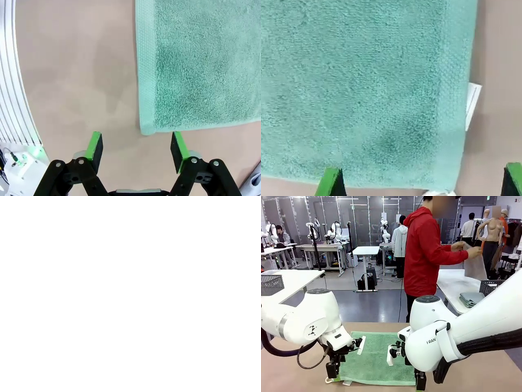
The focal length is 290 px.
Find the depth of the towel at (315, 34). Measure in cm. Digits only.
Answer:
16.4
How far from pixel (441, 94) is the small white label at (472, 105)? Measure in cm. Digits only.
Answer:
2.0
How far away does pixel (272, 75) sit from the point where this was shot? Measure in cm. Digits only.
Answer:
17.6
